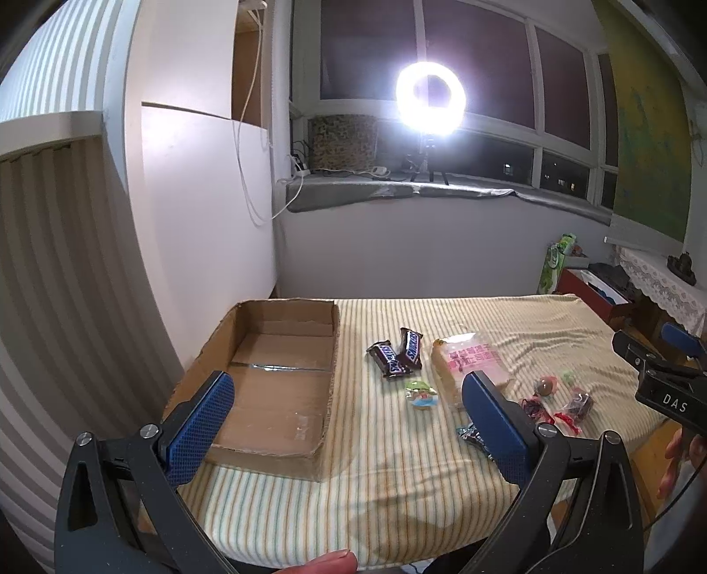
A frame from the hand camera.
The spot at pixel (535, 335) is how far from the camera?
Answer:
About 40.5 centimetres.
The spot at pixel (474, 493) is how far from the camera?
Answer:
About 19.0 centimetres.
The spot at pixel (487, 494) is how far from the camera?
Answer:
About 18.6 centimetres.
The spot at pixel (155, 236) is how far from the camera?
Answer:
About 26.9 centimetres.
